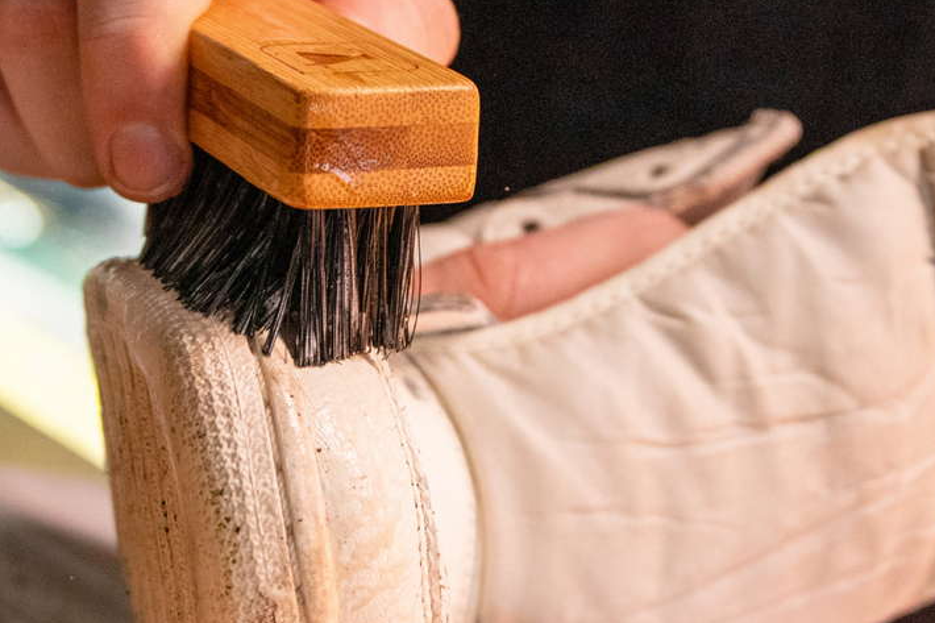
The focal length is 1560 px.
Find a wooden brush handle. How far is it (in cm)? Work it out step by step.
Location: (327, 103)
Edges: (192, 42), (473, 174)
Span in the image = √((473 - 192)² + (174 - 42)²) = 310 px
Physical span ≈ 4.9 cm
Distance = focal length × physical span / span in the image = 1560 × 4.9 / 310 = 24.7 cm
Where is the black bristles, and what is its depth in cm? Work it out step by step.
Location: (285, 265)
Edges: (145, 221), (410, 304)
Span in the image = √((410 - 145)² + (304 - 221)²) = 278 px
Physical span ≈ 5.1 cm
Distance = focal length × physical span / span in the image = 1560 × 5.1 / 278 = 28.6 cm
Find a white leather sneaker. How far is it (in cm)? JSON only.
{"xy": [624, 460], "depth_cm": 34.0}
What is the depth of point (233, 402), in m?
0.265
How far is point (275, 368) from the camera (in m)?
0.272
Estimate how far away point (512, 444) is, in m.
0.331
